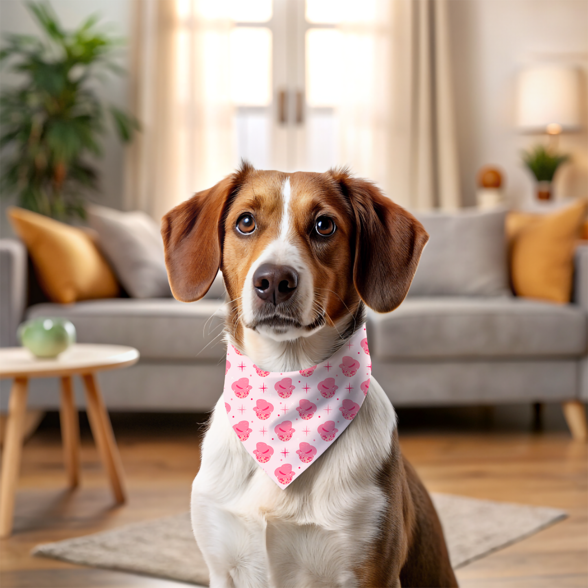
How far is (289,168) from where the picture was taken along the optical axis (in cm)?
501

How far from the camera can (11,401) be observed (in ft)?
6.89

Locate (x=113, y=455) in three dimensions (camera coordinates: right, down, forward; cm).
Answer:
(-58, 52, 227)

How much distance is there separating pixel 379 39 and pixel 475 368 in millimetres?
2809

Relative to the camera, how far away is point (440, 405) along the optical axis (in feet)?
12.2

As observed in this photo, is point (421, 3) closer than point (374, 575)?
No

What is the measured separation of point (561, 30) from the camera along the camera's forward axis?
5035 mm

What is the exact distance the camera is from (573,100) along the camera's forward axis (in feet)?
15.0

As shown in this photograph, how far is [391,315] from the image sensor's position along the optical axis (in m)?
2.88

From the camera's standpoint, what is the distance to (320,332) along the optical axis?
1.08 m

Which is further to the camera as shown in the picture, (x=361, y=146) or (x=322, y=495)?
(x=361, y=146)

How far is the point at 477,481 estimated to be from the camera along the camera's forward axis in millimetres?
2514

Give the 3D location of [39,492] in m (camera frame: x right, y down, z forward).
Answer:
(-0.85, 0.67, 2.37)

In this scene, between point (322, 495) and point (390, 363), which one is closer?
point (322, 495)

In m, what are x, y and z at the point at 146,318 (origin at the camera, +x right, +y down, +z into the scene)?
(-0.60, 0.10, 2.88)

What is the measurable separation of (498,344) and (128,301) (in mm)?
1627

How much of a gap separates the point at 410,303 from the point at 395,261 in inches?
82.1

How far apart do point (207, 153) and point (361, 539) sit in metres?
4.12

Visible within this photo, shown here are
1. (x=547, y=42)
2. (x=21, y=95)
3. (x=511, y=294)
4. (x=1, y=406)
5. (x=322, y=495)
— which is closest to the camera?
(x=322, y=495)

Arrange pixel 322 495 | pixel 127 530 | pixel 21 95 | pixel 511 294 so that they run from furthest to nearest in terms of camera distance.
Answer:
pixel 21 95 → pixel 511 294 → pixel 127 530 → pixel 322 495

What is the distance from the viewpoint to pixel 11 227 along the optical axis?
4.77 m

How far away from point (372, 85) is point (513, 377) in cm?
266

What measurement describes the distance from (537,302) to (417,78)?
2360 millimetres
